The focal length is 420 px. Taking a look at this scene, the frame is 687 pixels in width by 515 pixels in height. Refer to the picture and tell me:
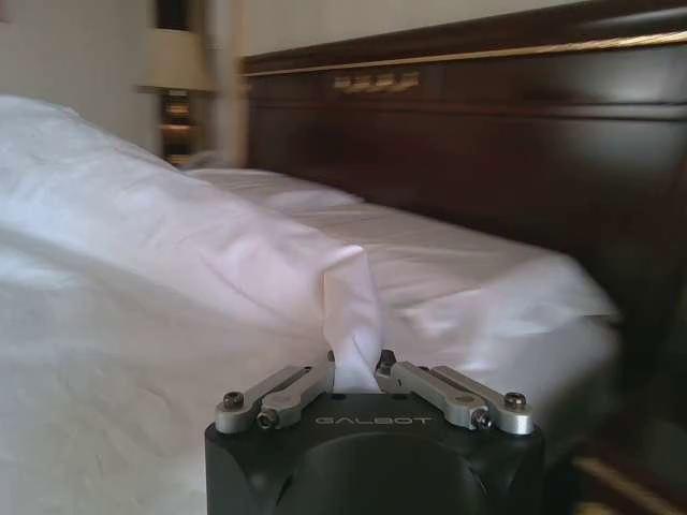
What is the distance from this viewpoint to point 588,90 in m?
0.88

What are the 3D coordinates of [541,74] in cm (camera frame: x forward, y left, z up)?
(95.4, -46.5, 42.5)

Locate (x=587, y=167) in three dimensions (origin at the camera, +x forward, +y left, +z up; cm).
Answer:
(89.0, -53.2, 19.7)

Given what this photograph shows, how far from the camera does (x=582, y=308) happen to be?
81.6 cm

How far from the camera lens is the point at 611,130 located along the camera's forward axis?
84.8cm

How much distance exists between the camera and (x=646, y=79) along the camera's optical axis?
801 mm

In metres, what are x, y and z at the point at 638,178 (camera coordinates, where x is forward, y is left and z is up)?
(0.816, -0.587, 0.160)

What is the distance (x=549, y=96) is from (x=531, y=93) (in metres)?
0.04

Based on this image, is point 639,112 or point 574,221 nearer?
point 639,112

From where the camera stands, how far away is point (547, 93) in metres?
0.95

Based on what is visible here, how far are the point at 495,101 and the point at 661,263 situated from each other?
52.5cm

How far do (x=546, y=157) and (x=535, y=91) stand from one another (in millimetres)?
157

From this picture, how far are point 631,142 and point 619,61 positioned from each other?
16.5 cm

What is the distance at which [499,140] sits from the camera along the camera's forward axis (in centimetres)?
104.5

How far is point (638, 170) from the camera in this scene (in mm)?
815

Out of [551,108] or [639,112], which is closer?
[639,112]

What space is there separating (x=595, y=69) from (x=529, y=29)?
17.9cm

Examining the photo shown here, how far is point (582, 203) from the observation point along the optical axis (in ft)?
2.97

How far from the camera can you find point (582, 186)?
0.90 m

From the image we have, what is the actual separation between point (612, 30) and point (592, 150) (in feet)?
0.75
